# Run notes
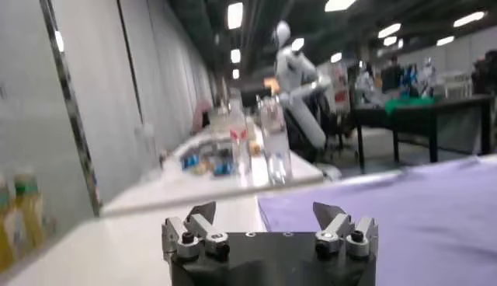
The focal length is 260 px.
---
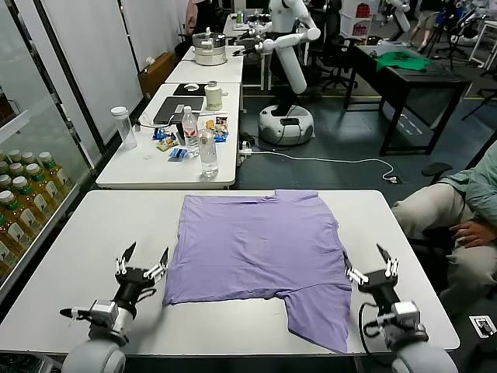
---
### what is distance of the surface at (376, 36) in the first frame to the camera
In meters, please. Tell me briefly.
4.09 meters from the camera.

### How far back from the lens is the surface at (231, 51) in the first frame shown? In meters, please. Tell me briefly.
It's about 4.25 meters away.

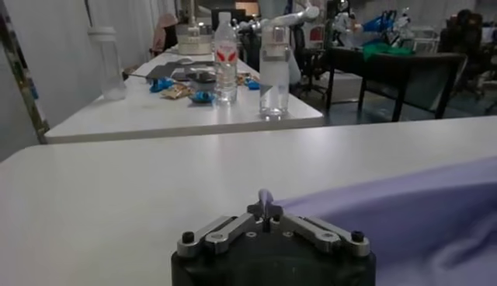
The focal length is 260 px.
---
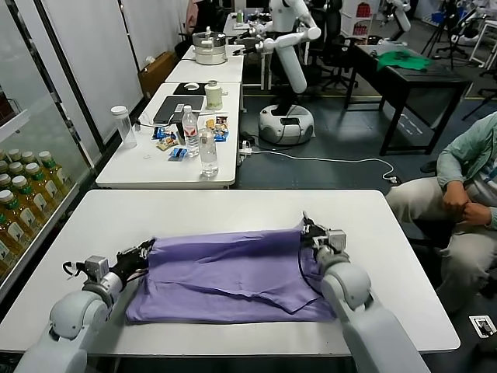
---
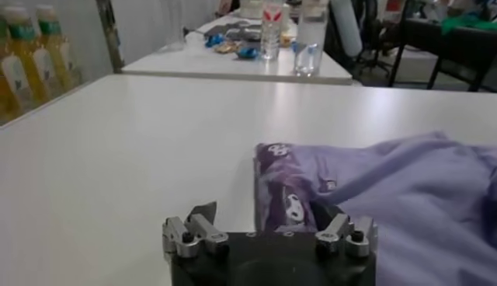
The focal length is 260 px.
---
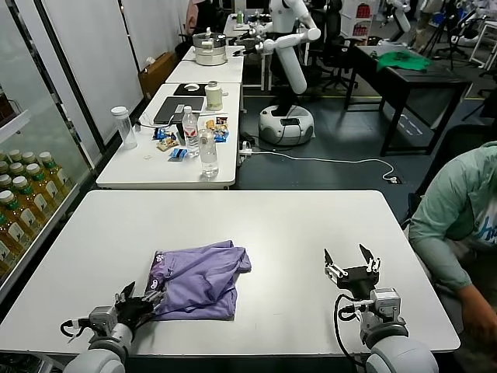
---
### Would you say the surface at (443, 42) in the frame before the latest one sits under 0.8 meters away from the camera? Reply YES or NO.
NO

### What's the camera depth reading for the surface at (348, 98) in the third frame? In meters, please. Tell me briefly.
3.48 meters, roughly.

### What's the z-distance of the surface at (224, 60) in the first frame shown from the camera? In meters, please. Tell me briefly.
I'd say 4.30 meters.

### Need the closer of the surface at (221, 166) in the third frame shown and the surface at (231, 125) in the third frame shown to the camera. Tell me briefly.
That's the surface at (221, 166) in the third frame shown.

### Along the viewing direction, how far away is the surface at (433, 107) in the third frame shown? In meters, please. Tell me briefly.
It's roughly 2.35 meters from the lens.

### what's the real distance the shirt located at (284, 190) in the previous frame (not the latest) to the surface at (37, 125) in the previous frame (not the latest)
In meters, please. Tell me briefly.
I'd say 0.38 meters.

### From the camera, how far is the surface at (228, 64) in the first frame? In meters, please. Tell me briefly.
Maybe 4.31 meters.

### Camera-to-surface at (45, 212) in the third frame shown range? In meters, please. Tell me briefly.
It's 0.29 meters away.

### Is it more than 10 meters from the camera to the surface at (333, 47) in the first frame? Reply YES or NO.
NO

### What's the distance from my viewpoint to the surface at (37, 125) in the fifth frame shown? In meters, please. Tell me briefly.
That's 0.38 meters.

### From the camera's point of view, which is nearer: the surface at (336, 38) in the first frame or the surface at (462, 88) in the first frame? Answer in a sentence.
The surface at (462, 88) in the first frame is nearer the lens.

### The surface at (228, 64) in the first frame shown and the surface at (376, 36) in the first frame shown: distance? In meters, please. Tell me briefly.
The distance is about 2.45 meters.

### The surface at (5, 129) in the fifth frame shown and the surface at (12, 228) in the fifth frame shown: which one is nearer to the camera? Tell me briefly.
Closer: the surface at (12, 228) in the fifth frame shown

